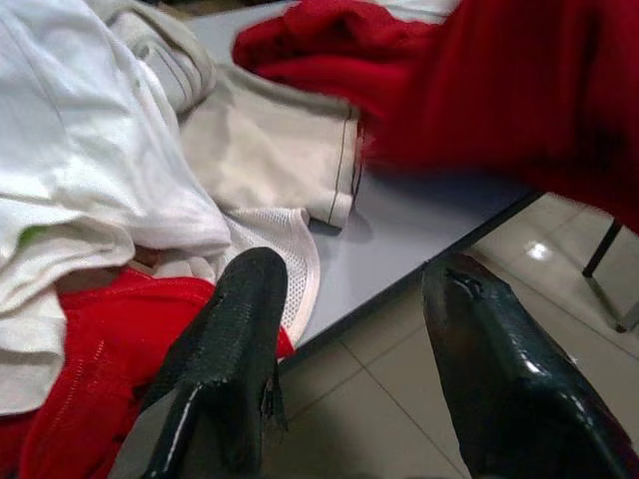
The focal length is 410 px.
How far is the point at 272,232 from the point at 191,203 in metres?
0.055

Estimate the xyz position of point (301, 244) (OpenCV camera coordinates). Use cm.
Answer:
(-1.5, 0.2, 26.5)

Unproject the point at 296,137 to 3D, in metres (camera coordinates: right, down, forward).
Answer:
(-0.025, -0.094, 0.362)

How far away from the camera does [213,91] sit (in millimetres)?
398

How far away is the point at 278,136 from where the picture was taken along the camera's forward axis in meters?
0.360

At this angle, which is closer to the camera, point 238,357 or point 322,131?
point 238,357

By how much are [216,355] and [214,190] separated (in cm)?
24.3

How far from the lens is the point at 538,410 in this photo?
58 millimetres

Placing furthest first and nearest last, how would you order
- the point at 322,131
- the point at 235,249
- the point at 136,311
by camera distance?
the point at 322,131
the point at 235,249
the point at 136,311

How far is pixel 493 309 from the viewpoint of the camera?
0.069 m

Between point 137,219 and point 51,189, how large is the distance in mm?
47

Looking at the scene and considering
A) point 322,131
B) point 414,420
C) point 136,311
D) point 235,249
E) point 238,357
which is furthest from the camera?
point 414,420

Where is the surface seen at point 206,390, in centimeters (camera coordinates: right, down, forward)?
(-1.6, 2.1, 5.6)

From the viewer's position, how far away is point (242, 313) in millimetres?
68

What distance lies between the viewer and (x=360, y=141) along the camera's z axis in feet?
1.186

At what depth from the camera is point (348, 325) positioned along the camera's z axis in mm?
240

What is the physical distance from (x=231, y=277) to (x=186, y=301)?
0.113 m

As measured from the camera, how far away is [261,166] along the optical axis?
320 mm

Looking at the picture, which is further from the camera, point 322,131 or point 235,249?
point 322,131

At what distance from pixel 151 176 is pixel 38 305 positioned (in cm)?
10.5

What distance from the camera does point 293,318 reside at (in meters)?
0.230

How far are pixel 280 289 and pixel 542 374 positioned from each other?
5.3 centimetres

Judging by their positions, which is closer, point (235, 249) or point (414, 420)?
point (235, 249)
